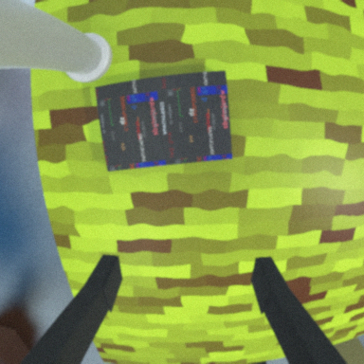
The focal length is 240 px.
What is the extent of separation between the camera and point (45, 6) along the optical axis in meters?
0.328

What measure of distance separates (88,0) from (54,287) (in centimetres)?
183.3

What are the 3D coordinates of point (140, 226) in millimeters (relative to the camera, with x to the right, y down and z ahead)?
(-82, 88, 467)

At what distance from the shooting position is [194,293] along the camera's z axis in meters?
0.523

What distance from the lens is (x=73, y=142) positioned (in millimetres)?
416

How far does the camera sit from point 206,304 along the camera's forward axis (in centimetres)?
53.5

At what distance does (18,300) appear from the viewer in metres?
1.614

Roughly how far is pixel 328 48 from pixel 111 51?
40.7 centimetres

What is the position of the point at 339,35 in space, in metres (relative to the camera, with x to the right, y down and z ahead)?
(0.312, -0.292, 0.339)

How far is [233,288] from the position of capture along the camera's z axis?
51.8 cm

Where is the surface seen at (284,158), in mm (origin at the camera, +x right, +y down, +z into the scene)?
(194, -44, 421)

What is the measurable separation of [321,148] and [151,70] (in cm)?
35.1

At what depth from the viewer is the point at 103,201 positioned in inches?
17.79

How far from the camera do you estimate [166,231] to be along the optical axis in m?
0.470

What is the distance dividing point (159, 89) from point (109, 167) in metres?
0.155

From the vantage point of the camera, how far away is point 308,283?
51.8 centimetres

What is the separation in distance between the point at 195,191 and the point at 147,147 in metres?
0.124
